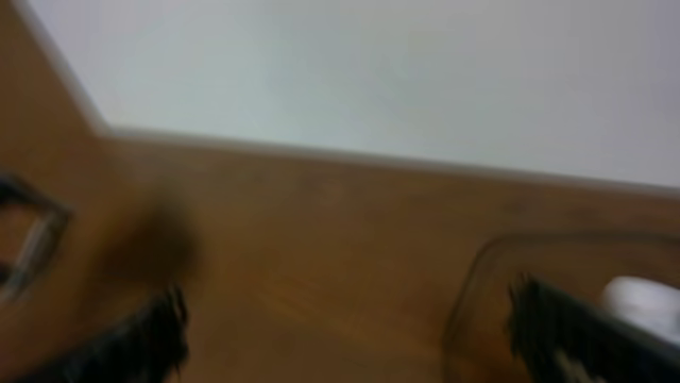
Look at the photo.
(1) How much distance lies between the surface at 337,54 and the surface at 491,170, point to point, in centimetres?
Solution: 31.4 centimetres
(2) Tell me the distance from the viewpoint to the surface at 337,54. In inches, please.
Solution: 22.1 inches
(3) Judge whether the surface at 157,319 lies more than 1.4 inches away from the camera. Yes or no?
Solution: yes
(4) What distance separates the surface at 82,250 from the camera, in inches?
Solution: 22.0 inches
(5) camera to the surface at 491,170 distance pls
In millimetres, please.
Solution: 561 millimetres
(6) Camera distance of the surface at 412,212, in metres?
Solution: 0.513 metres
